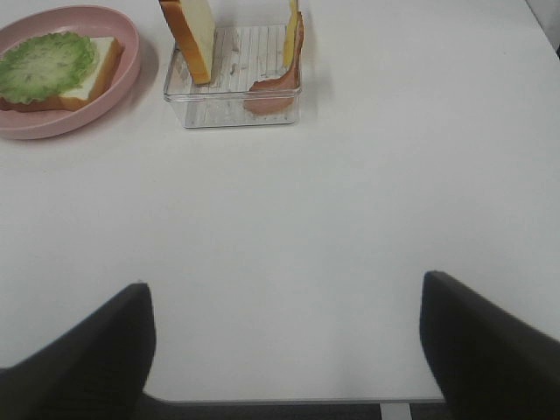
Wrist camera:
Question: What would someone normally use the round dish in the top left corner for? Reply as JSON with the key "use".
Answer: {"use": "holding or serving food"}

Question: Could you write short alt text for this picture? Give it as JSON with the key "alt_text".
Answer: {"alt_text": "A robot gripper over a white table, with a pink plate of bread and lettuce beside a clear container holding more food pieces."}

Question: Find the distance between the lettuce-topped bread at 52,66 and the camera. (Unit: inches)
Answer: Approximately 18.7 inches

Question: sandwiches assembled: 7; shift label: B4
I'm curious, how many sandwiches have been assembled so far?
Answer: 7 sandwiches

Question: How do the plate at 132,52 and point 413,281 compare, which is closer to the camera?
Answer: Point 413,281

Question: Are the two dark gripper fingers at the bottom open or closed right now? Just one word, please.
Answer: Open

Question: Along the viewing direction, how far away is point 104,87, in inches?
Answer: Approximately 18.9 inches

